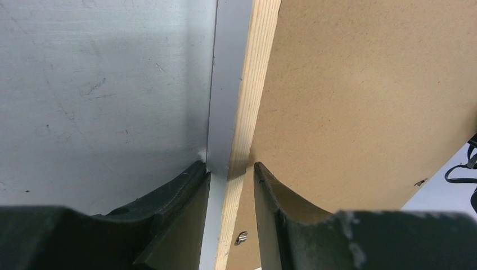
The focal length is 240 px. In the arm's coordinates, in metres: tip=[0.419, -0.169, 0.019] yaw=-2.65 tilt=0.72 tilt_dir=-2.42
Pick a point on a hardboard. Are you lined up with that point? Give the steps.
Hardboard: pixel (367, 119)
Spot straight below the gripper: (228, 165)
Error right in the image: about 0.125 m
Error up in the image: about -0.010 m, ignoring height (the point only appears above the landing spot because of the viewpoint)
Image right, in the arm's axes = (cos(yaw), sin(yaw)) = (cos(-2.65), sin(-2.65)) = (-0.882, -0.472)
Image up, in the arm's axes = (-sin(yaw), cos(yaw)) = (0.472, -0.882)
Move = error right * image right + error up * image up = 0.125 * (-0.882, -0.472) + (-0.010) * (0.472, -0.882) = (-0.115, -0.050) m
Goal = tip + move = (0.419, -0.169) + (-0.115, -0.050) = (0.304, -0.219) m
Length of the move = sqrt((-0.115)^2 + (-0.050)^2) = 0.125 m
Lined up (within 0.02 m)? 0.125 >= 0.02, so no
